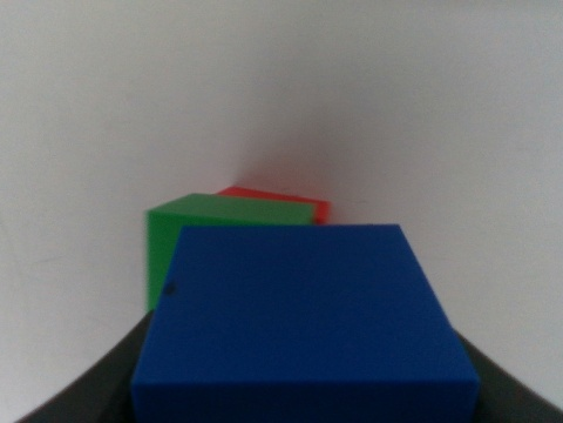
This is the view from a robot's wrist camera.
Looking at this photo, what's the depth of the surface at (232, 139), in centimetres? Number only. 25.6
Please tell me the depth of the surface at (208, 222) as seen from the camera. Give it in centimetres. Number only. 15.1
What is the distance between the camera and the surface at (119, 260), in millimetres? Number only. 271
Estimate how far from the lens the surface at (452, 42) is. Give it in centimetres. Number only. 23.9
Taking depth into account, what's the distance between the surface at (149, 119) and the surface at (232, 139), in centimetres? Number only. 4.3
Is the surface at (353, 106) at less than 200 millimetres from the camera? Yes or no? No
